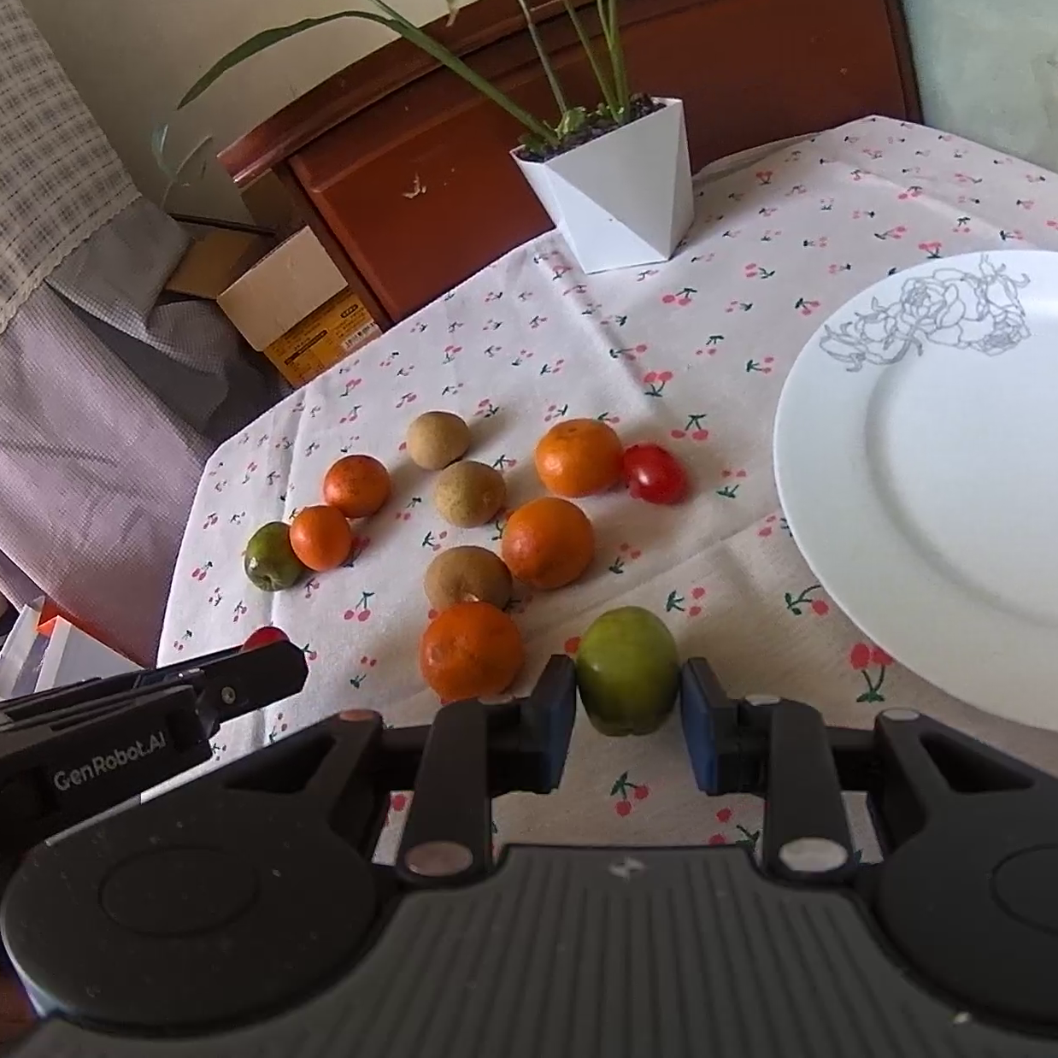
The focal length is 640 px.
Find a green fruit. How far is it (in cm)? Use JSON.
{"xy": [625, 655], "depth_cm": 13.7}
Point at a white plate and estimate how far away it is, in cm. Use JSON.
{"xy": [1039, 473], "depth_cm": 17.2}
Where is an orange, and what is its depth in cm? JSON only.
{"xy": [549, 538], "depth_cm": 20.4}
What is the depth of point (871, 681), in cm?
16.0
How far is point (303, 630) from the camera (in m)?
0.250
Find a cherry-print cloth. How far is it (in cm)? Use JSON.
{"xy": [683, 349], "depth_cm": 27.8}
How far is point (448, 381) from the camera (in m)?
0.336
